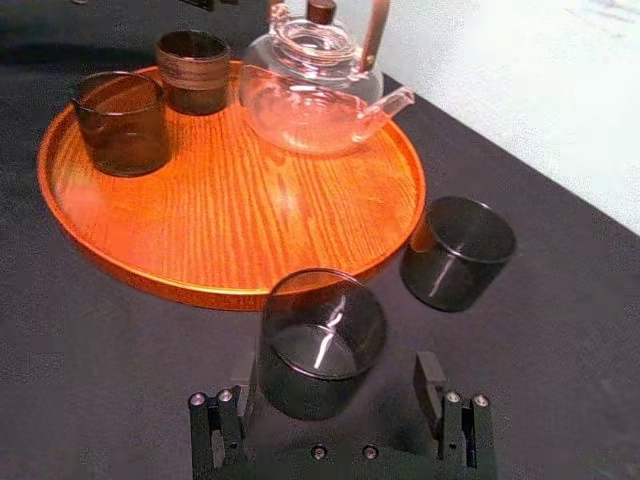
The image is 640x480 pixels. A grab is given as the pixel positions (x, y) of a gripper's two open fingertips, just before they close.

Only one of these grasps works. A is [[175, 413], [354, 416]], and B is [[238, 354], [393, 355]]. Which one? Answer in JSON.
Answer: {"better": "B", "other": "slips"}

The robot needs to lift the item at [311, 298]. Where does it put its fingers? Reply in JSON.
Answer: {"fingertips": [[245, 319], [392, 370]]}

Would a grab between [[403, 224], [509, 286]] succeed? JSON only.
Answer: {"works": true}

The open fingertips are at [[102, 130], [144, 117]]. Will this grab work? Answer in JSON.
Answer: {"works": false, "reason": "too_narrow"}

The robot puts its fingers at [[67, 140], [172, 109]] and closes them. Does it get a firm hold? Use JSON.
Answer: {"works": true}

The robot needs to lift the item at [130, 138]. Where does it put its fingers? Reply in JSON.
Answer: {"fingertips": [[65, 130], [181, 120]]}

